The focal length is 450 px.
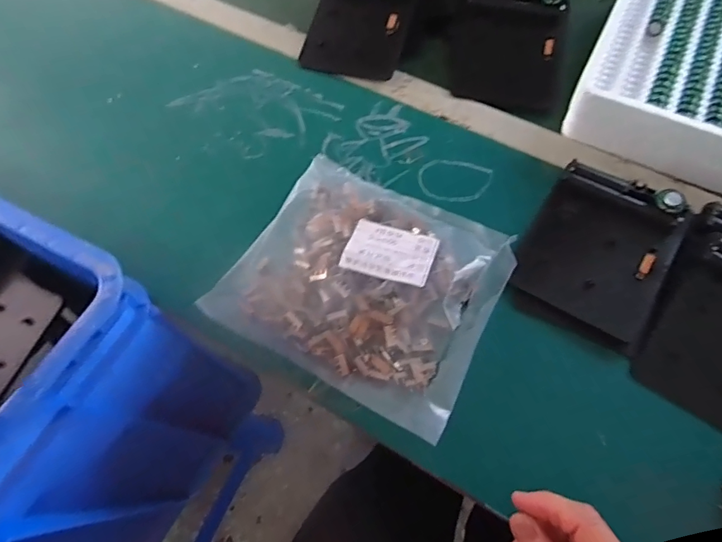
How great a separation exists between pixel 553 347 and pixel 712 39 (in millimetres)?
358

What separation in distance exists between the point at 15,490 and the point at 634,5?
0.705 meters

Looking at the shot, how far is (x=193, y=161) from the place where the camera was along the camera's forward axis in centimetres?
46.6

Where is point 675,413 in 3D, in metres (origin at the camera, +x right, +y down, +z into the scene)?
(0.233, 0.105, 0.307)

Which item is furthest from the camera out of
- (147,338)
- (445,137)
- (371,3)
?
(371,3)

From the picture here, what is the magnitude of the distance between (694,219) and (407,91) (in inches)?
11.95

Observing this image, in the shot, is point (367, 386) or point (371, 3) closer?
point (367, 386)

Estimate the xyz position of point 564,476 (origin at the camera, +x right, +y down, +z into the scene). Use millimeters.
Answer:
(145, 146, 303)

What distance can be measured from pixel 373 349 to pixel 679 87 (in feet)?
1.206

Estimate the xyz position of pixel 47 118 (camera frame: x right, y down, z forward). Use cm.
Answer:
(-33.3, -16.3, 51.7)

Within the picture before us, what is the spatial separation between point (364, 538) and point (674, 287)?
1.368 feet

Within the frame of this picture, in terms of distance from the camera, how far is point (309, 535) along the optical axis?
0.495 meters

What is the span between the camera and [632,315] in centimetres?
32.8

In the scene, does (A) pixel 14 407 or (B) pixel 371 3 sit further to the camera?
(B) pixel 371 3

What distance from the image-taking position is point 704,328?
0.319 metres

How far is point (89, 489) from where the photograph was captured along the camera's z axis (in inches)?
16.26

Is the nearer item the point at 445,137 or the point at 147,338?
the point at 147,338

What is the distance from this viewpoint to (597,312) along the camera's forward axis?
0.332m

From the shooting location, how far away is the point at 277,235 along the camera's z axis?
38.8cm

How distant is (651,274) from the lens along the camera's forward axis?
33.5cm

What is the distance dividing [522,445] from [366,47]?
0.430 meters

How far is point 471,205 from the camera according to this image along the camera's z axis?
1.320 ft

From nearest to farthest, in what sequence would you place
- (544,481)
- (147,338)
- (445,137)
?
(544,481)
(147,338)
(445,137)
